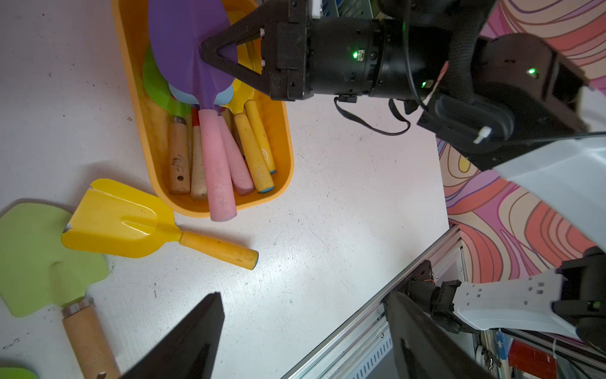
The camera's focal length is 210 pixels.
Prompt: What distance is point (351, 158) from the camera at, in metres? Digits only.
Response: 0.440

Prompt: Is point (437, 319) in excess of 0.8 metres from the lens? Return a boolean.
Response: False

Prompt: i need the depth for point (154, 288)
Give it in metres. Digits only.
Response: 0.260

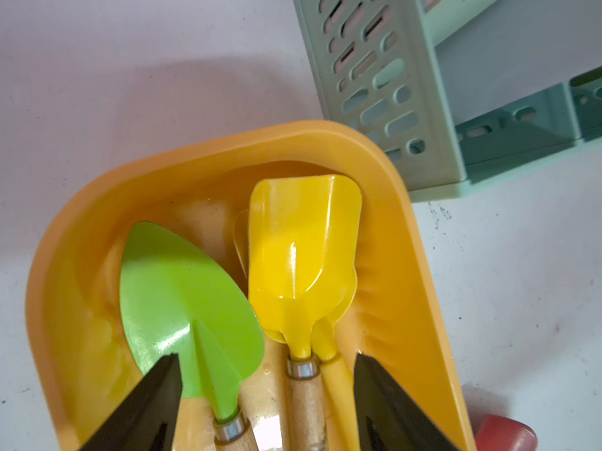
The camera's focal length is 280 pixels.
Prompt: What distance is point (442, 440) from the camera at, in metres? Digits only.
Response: 0.068

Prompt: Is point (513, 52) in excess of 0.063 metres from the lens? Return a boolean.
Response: True

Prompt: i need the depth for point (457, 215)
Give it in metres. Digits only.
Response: 0.253

